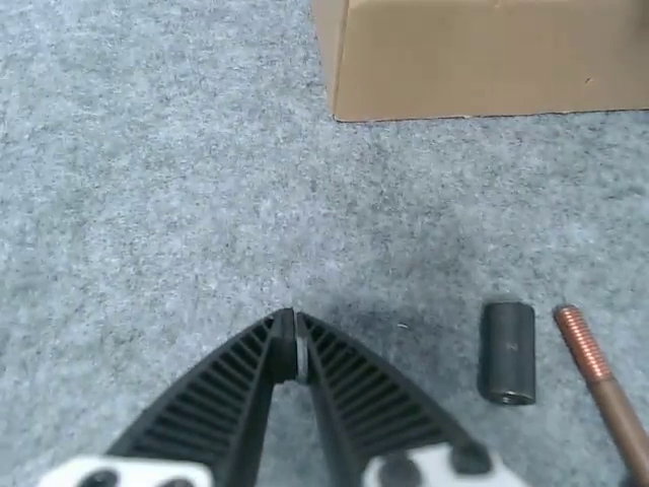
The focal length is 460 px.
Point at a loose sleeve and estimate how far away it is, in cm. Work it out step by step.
Location: (505, 351)
Opposite edges: (507, 301), (507, 405)
Span in the image = 405 − 301 = 104 px
Real span ≈ 3.6 cm
Distance = focal length × real span / span in the image = 460 × 3.6 / 104 = 15.9 cm
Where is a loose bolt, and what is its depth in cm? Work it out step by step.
Location: (604, 380)
Opposite edges: (594, 401), (620, 387)
Span in the image = √((620 − 594)² + (401 − 387)²) = 30 px
Real span ≈ 1.0 cm
Distance = focal length × real span / span in the image = 460 × 1.0 / 30 = 15.3 cm
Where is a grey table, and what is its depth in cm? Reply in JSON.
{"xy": [153, 183], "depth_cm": 20.0}
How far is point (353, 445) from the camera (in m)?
0.08
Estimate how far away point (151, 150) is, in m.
0.21
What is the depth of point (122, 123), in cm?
21.3
